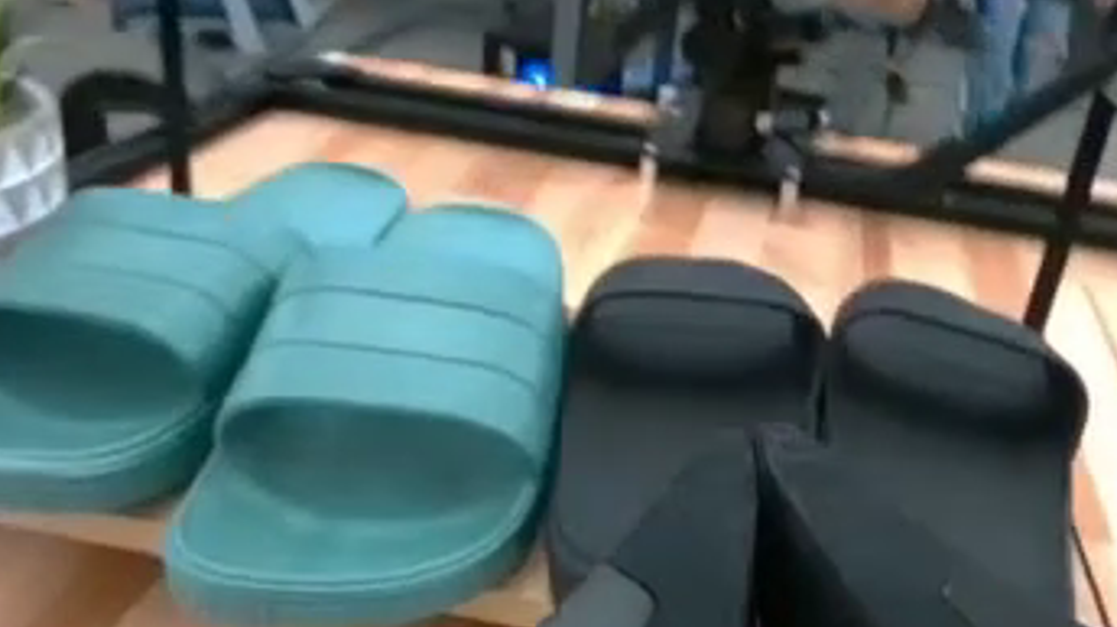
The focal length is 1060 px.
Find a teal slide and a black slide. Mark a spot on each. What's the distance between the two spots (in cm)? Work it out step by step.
Teal slide: pixel (355, 521), depth ~ 31.4 cm
Black slide: pixel (693, 339), depth ~ 37.5 cm
Difference in the image plane ~ 11.6 cm
Depth difference = 37.5 - 31.4 = 6.1 cm
Distance = sqrt(difference in the image plane**2 + depth difference**2) = sqrt(11.6**2 + 6.1**2) = 13.1 cm
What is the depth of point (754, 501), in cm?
8.6
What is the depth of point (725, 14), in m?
0.742
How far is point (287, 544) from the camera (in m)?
0.296
